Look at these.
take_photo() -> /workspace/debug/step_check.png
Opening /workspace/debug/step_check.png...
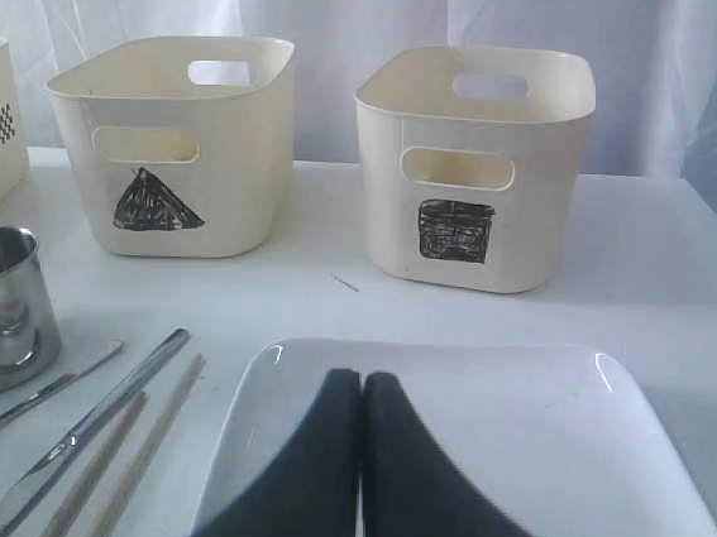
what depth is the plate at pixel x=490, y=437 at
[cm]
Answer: 37.8 cm
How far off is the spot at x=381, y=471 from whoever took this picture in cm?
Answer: 8.3 cm
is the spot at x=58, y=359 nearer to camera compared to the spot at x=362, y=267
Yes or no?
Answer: Yes
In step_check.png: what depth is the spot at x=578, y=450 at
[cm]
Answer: 37.1 cm
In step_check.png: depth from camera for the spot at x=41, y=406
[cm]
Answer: 40.4 cm
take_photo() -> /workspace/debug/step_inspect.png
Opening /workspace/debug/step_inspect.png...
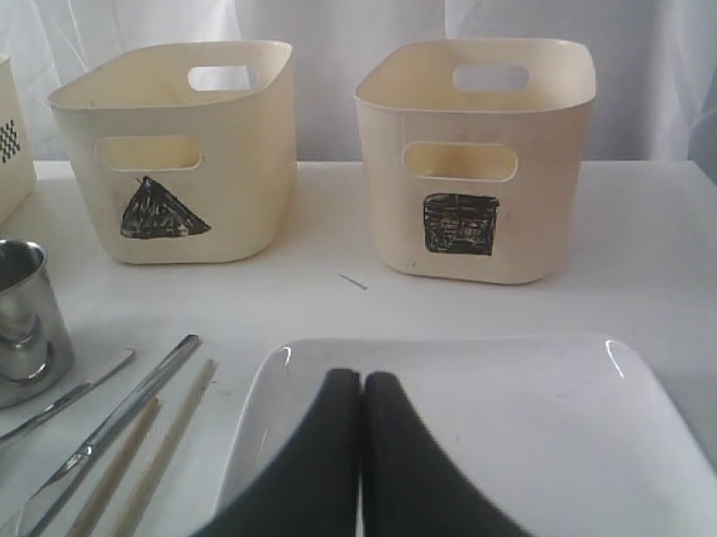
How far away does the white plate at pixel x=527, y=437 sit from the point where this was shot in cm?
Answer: 37.2 cm
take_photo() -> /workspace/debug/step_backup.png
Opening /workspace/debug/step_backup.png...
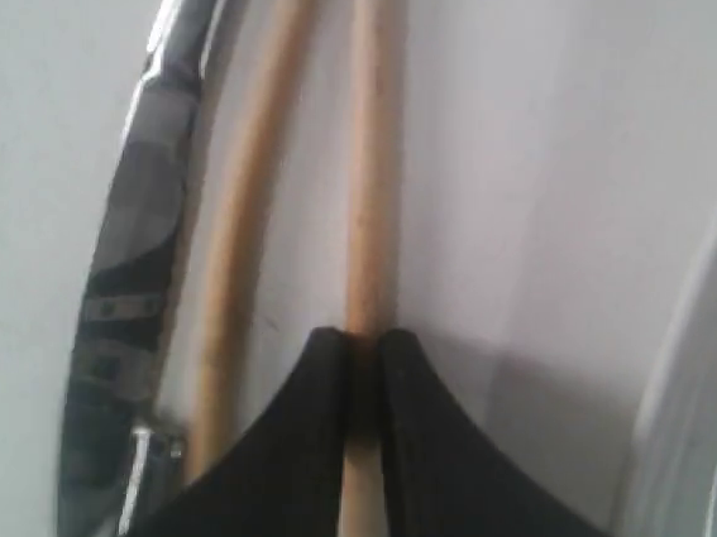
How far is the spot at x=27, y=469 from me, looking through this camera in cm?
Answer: 13.9 cm
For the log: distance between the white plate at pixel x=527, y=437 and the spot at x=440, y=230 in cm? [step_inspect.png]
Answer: 18.7 cm
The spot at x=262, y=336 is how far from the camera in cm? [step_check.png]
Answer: 46.8 cm
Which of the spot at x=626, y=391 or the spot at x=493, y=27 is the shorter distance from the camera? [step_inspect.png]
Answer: The spot at x=626, y=391
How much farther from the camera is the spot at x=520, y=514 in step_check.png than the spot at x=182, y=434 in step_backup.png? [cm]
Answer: 20.1 cm
